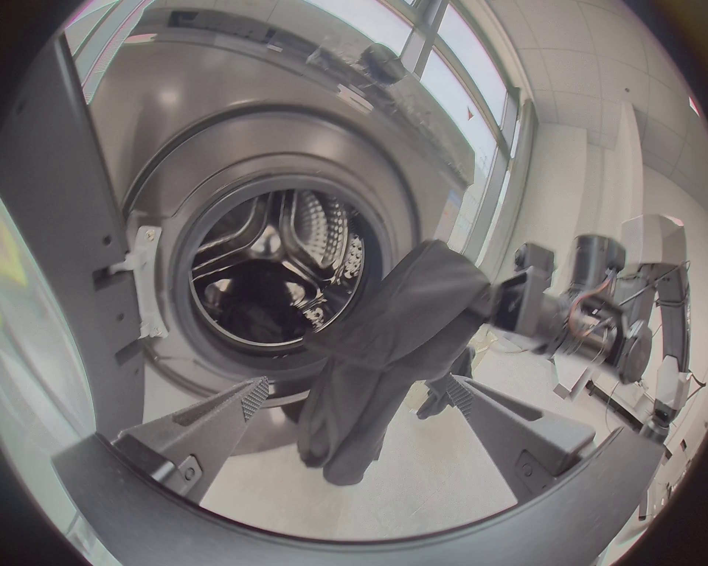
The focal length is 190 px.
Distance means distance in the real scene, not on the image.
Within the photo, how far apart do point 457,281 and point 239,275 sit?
1.612ft

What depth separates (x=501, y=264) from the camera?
1.87 m

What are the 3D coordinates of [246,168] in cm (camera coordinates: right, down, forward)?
(-10.3, -11.2, 15.6)

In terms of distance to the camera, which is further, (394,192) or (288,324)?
(288,324)

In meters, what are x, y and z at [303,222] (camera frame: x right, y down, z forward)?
(-0.133, -0.166, 0.499)

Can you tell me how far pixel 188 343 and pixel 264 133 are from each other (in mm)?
250

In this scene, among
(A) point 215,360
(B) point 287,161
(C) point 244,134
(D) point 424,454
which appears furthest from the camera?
(D) point 424,454

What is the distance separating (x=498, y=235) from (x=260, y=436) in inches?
92.91

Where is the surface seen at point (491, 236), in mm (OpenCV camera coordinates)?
(1451, -495, 1716)

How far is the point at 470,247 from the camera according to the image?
1.76m

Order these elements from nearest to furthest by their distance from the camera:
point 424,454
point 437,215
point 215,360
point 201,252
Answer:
point 215,360 < point 437,215 < point 201,252 < point 424,454

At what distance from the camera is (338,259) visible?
0.61m

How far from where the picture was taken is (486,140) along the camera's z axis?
1341 millimetres

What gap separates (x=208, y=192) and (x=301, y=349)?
1.017 ft

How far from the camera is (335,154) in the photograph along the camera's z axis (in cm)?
19.7

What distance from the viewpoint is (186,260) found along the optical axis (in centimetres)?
15.6

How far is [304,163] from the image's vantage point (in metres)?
0.18

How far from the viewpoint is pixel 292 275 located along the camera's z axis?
1.781ft

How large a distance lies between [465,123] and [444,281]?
5.970 feet

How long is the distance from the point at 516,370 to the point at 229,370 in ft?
6.04

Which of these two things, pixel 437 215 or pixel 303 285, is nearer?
pixel 437 215

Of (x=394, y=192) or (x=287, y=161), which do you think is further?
(x=394, y=192)

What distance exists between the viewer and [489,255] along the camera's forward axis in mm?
1757
